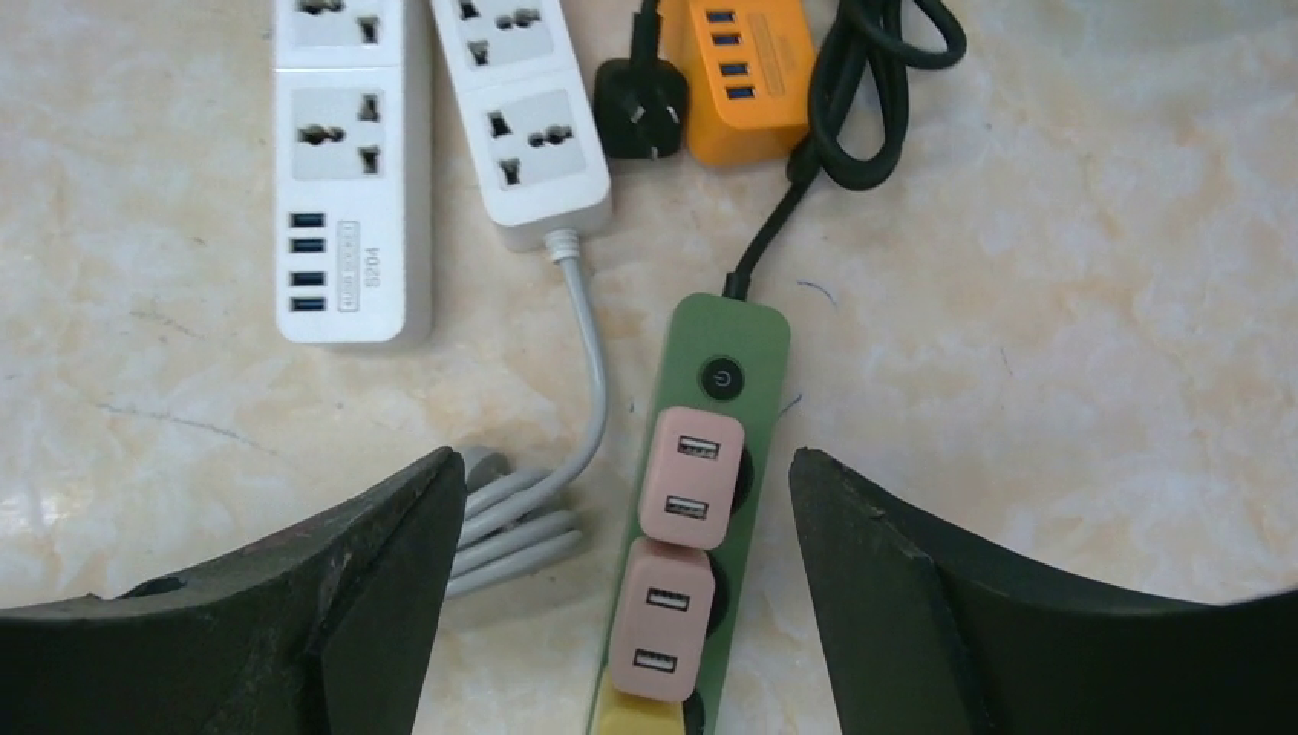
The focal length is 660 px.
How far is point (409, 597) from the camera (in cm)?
11.4
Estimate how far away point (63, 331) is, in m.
0.27
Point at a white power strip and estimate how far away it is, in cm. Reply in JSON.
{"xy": [354, 46], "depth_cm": 24.3}
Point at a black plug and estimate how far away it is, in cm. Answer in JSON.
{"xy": [642, 88], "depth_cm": 25.1}
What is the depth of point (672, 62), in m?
0.27
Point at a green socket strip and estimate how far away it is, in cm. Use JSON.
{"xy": [723, 366], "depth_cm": 24.7}
